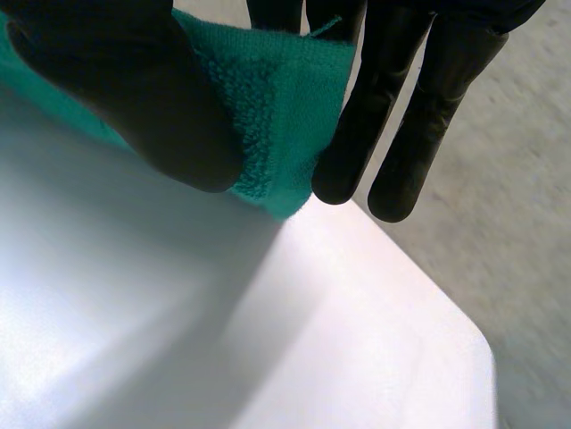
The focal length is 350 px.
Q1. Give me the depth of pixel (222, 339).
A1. about 317 millimetres

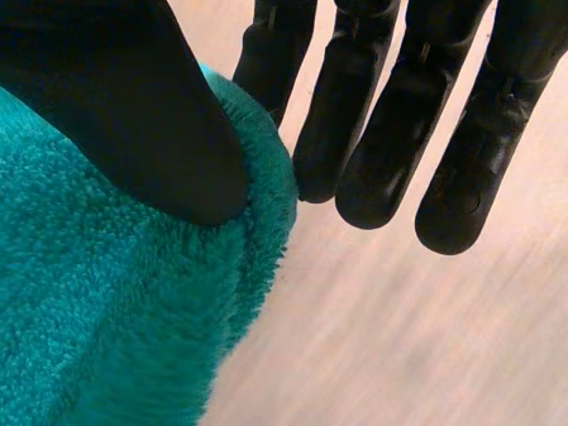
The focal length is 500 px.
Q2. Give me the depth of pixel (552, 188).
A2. about 519 millimetres

